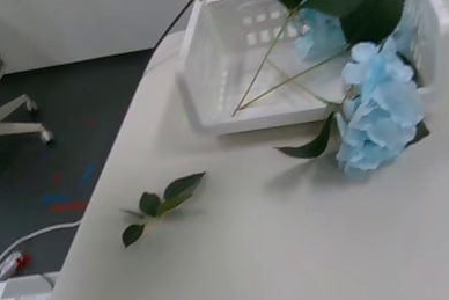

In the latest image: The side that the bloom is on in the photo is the right.
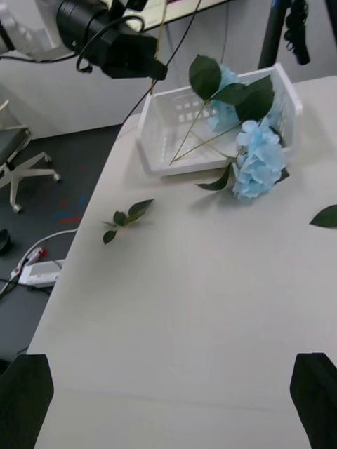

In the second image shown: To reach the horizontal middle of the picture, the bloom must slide left.
